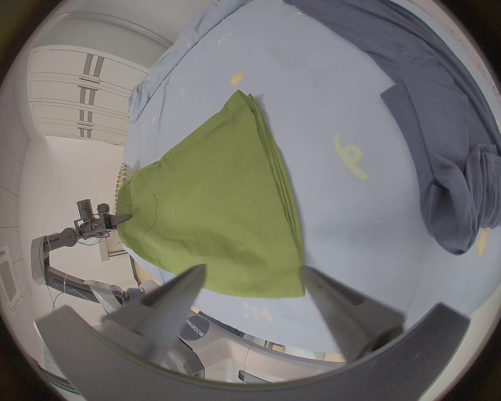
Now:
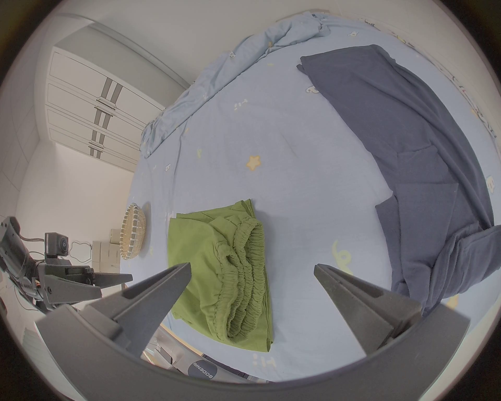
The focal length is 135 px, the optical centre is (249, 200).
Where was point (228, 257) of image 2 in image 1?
moved
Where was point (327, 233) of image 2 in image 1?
[324, 126]
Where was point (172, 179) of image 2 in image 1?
[157, 126]
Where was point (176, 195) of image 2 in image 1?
[160, 140]
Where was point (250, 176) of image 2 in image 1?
[232, 91]
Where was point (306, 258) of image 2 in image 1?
[301, 160]
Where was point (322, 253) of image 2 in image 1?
[321, 151]
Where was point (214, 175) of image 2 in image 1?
[196, 105]
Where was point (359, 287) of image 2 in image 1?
on the gripper
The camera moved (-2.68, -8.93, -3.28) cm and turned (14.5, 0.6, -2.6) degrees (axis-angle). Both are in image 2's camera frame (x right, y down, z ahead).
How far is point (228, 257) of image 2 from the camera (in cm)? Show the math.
Match in image 1: it moved, so can't triangulate
Estimated depth ≈ 18.8 cm
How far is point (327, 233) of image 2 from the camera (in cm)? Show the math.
Match in image 1: (324, 126)
Lens distortion: too large to triangulate
Estimated depth ≈ 17.4 cm
